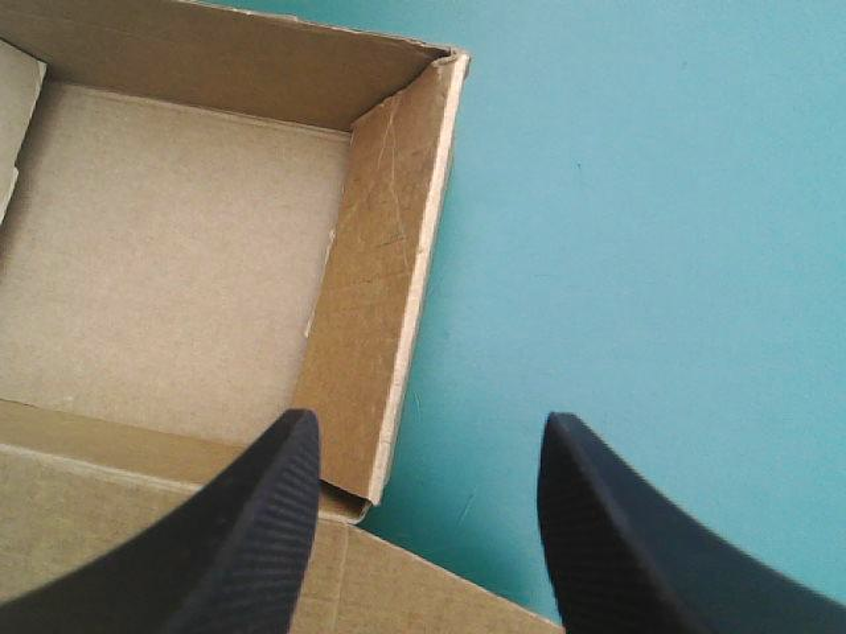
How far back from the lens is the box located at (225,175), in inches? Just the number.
14.5
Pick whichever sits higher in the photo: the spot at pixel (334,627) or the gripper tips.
the gripper tips
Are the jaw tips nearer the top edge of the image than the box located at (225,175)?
no
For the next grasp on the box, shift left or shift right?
left
